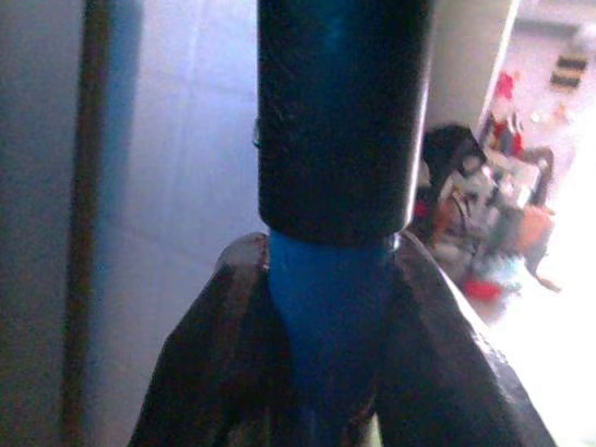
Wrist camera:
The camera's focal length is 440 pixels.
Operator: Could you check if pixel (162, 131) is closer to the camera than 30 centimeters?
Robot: nope
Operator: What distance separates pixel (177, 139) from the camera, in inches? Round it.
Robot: 25
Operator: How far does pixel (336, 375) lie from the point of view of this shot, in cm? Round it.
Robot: 7
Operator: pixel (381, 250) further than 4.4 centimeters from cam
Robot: yep
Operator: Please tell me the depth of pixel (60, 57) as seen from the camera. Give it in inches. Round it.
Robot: 21
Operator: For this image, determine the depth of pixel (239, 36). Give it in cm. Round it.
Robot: 56
